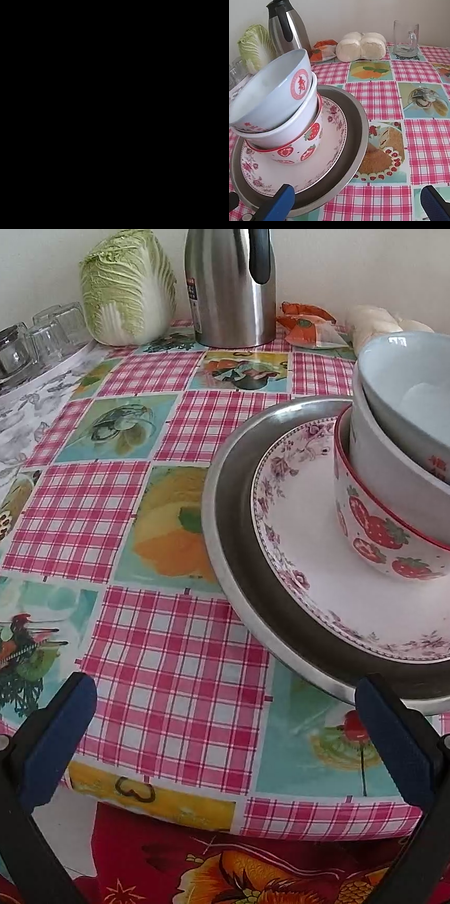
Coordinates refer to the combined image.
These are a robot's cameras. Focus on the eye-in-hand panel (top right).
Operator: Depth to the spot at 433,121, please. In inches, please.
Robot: Approx. 9.6 inches.
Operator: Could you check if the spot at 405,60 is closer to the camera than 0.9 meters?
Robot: Yes.
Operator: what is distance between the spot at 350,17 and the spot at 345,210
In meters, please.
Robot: Approx. 0.643 meters.
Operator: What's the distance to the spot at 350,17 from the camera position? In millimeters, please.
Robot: Approx. 544 millimeters.
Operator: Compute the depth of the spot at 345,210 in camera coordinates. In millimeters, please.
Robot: Approx. 171 millimeters.
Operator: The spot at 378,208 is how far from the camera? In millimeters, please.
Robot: Approx. 163 millimeters.
